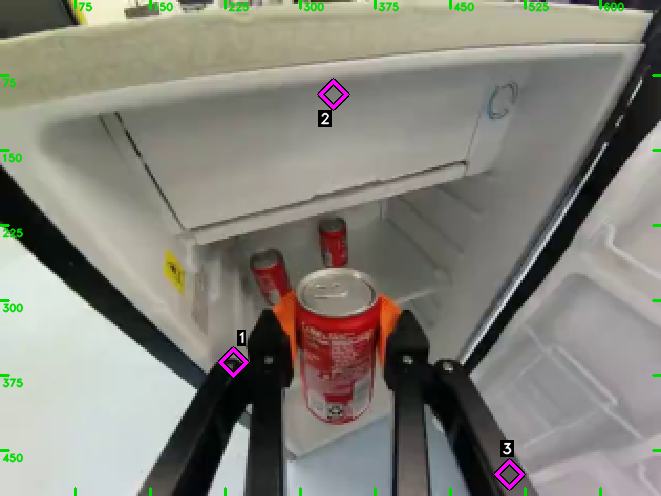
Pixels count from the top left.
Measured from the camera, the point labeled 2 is 8 inches away.
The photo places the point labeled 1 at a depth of 5 inches.
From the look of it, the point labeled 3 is 3 inches from the camera.
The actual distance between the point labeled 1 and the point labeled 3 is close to 5 inches.
